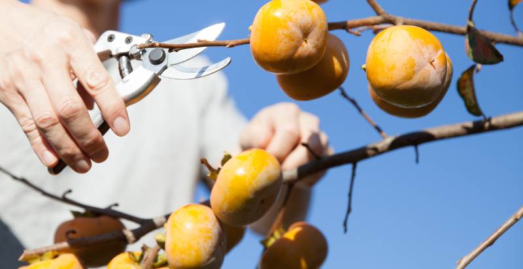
The distance from the camera to the pruning shears comes out to 0.759 meters.
To grasp the shear handle seen at (129, 95), the gripper must open about 0.018 meters.
From one end to the other, the shear handle seen at (129, 95) is roughly 0.126 meters.
To fit around the yellow-orange persimmon seen at (406, 66), the fingers should spread 0.067 meters.
Side to side, the width of the pruning shears is about 0.051 meters.
Measured end to end, the pruning shears are approximately 0.204 meters.
The thin twig seen at (195, 44) lies at roughly 0.684 meters from the camera.
